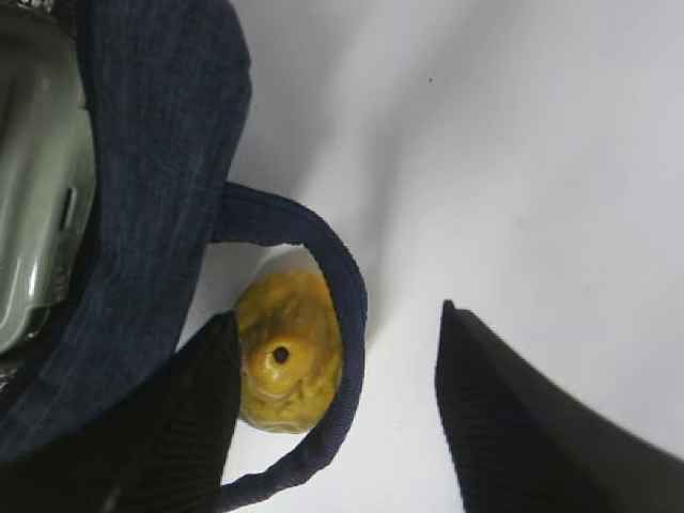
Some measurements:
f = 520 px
<question>How far does the camera sit from pixel column 584, row 84?</question>
<answer>roughly 25.9 centimeters</answer>
<question>From the camera's point of view, which is nearer: pixel column 548, row 454 or the pear seen at column 283, row 358?</question>
<answer>pixel column 548, row 454</answer>
<question>Give me the depth of pixel column 312, row 57.</question>
<answer>roughly 26.6 centimeters</answer>
<question>Given pixel column 659, row 183 and pixel column 319, row 355, return the one closer to the camera.</question>
<answer>pixel column 319, row 355</answer>
<question>How much is the distance from pixel column 548, row 454 to pixel column 319, row 355?</question>
<answer>roughly 14.6 centimeters</answer>
<question>What's the depth to pixel column 578, row 89?</question>
<answer>roughly 26.0 centimeters</answer>
